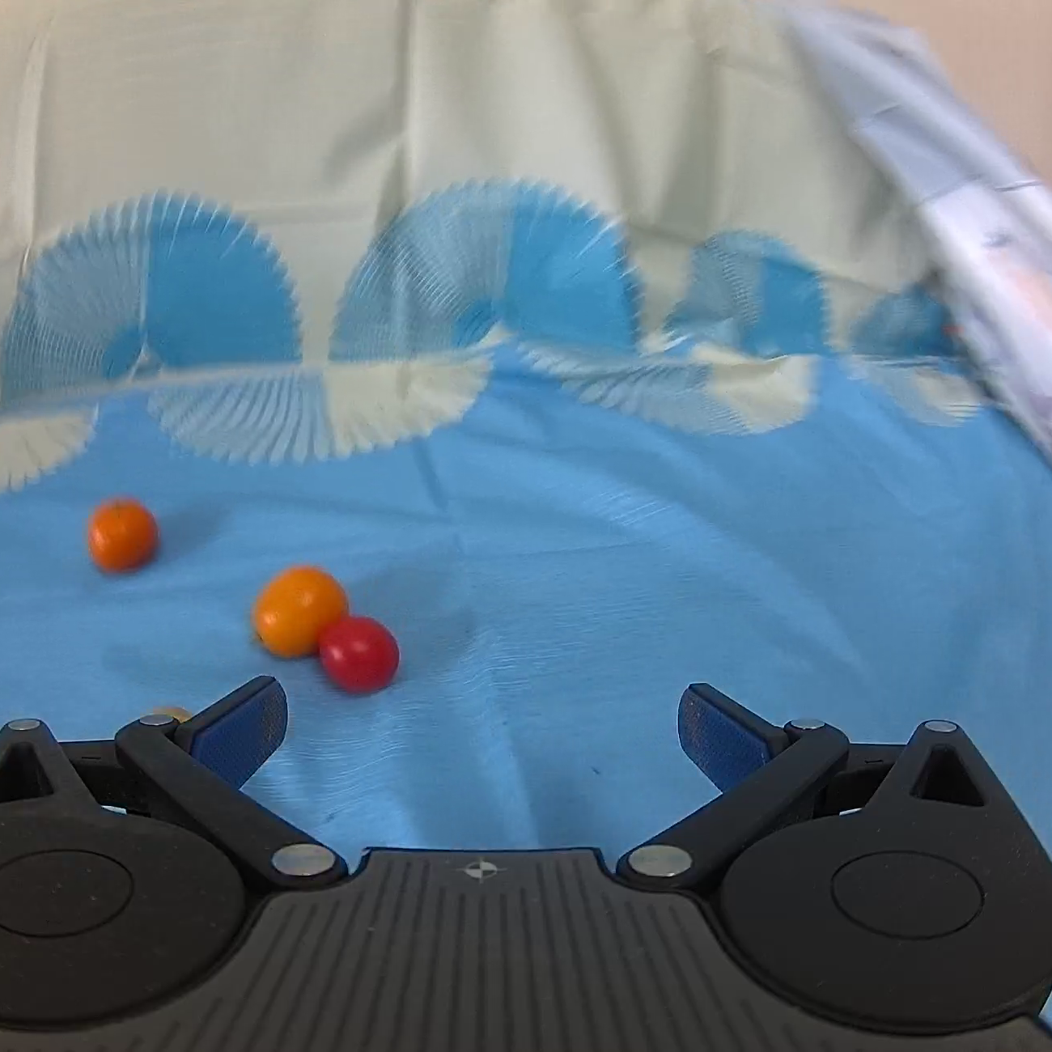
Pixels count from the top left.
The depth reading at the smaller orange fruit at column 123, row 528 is 10.1 inches.
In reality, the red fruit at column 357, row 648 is 1.2 inches wide.
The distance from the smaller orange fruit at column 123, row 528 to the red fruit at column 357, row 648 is 5.6 inches.
